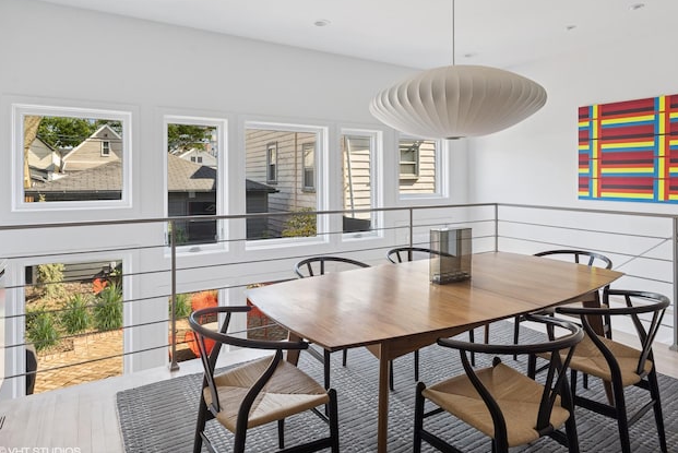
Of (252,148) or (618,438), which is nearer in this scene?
(618,438)

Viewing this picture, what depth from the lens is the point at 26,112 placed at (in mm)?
3584

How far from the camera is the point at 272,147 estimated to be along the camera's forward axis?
15.5 feet

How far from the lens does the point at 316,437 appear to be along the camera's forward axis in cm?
215

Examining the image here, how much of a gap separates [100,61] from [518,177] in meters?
4.36

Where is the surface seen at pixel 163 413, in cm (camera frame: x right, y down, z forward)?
(-87, 92, 234)

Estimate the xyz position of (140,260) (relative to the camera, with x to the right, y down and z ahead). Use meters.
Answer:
(-1.66, 0.28, 3.96)

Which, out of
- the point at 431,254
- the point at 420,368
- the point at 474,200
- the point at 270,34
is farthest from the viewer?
the point at 474,200

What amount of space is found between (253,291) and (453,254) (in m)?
1.00

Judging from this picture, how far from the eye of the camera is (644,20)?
3.84 metres

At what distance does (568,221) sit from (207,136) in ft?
12.2

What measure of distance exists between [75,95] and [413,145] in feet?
11.8

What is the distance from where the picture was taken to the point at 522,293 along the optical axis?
2131mm

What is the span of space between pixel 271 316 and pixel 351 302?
0.36m

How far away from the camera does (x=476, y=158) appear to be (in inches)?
234

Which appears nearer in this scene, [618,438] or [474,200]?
[618,438]

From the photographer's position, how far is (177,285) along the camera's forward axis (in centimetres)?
411

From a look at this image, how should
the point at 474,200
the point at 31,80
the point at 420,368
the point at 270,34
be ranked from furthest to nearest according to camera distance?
the point at 474,200, the point at 270,34, the point at 31,80, the point at 420,368

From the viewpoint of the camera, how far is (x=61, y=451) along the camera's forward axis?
201 cm

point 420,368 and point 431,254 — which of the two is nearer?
point 431,254

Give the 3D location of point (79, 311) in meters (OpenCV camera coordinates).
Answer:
(-2.10, 0.69, 3.83)

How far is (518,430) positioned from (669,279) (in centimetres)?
349

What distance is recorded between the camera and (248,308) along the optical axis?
1.97 m
